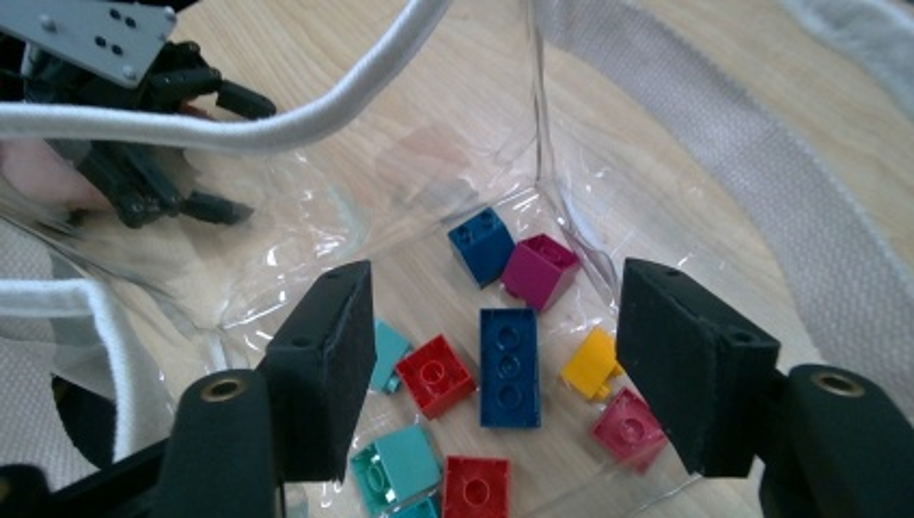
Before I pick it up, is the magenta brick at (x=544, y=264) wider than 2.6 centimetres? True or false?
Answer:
true
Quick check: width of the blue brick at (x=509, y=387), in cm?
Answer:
around 3.0 centimetres
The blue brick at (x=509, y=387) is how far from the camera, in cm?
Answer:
around 25.3 centimetres
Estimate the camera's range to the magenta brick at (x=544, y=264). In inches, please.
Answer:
around 10.1 inches
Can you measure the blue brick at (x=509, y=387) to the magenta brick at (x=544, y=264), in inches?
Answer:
around 2.7 inches
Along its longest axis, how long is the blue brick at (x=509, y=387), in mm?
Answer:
around 62 millimetres
